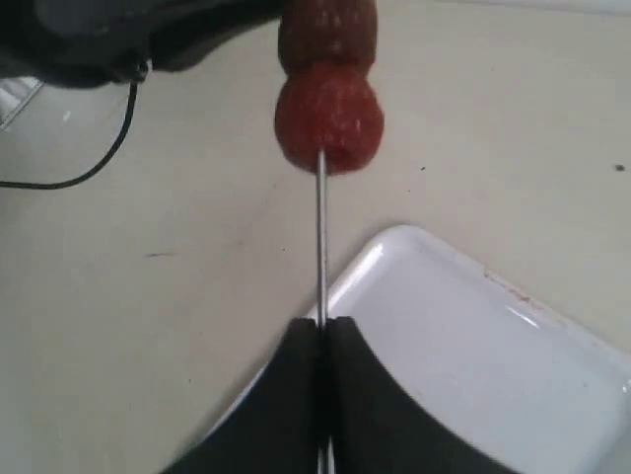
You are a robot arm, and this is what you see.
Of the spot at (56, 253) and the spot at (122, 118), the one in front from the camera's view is the spot at (56, 253).
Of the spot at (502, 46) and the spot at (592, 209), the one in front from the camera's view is the spot at (592, 209).
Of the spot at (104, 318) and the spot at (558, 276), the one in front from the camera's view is the spot at (558, 276).
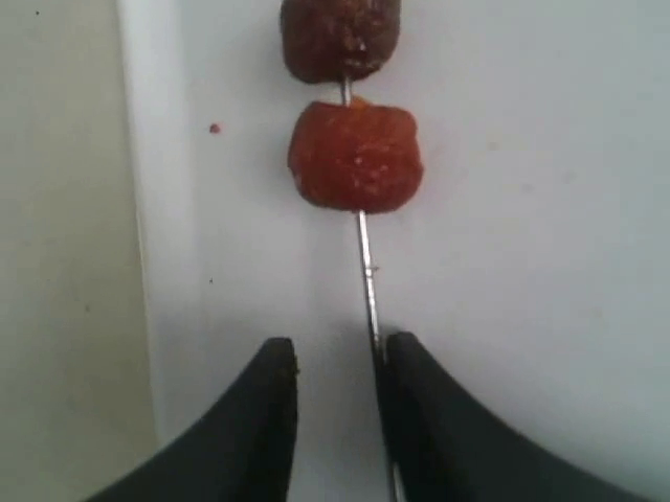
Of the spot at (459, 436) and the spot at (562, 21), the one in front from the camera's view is the spot at (459, 436).
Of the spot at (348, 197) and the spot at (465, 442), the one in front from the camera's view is the spot at (465, 442).
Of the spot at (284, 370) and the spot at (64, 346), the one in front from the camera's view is the spot at (284, 370).
